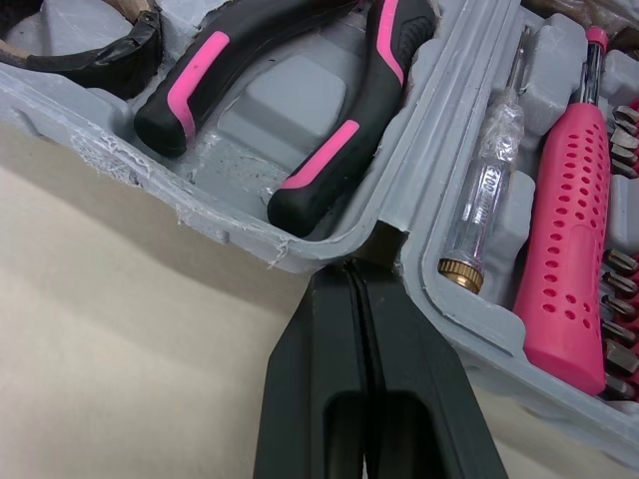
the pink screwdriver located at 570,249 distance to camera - 10.0cm.
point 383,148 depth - 9.9cm.
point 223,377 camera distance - 8.4cm.
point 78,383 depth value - 7.8cm.
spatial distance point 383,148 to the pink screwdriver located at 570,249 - 5.5cm.
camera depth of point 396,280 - 8.2cm.
